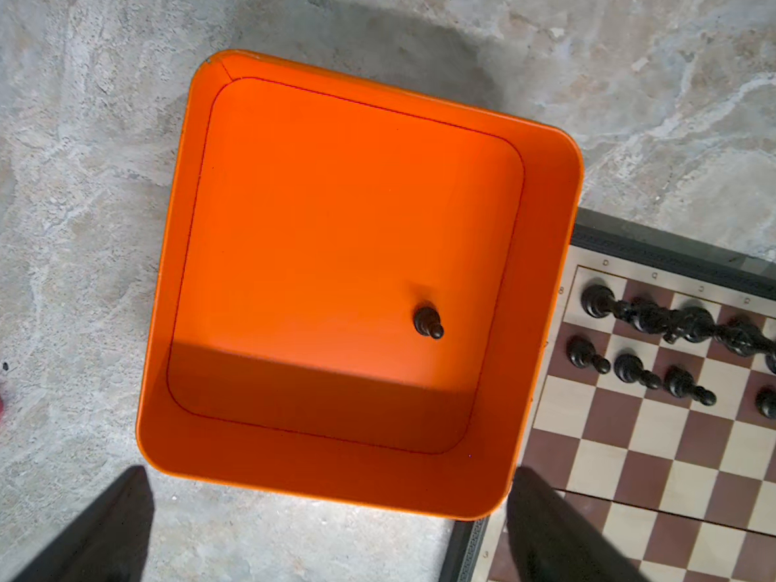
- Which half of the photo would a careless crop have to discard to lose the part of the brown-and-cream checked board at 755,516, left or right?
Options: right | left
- right
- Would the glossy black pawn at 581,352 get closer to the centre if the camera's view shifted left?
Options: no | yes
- no
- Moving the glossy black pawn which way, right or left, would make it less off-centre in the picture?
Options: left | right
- left
